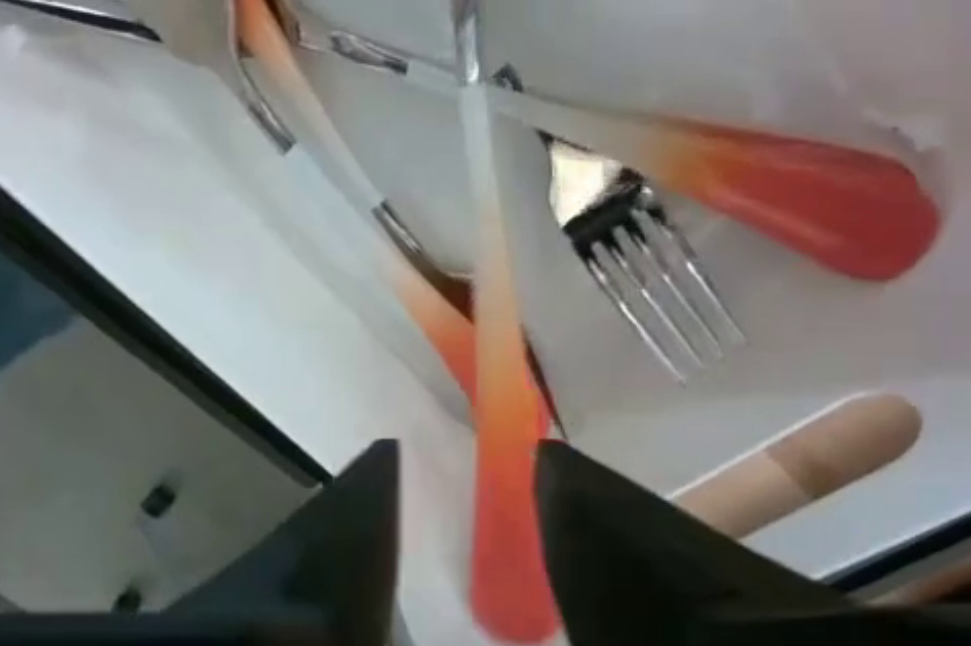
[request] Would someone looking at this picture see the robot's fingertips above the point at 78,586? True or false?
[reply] True.
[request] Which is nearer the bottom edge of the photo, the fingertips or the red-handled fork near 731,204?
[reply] The fingertips.
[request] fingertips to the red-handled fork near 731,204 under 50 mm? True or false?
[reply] False.
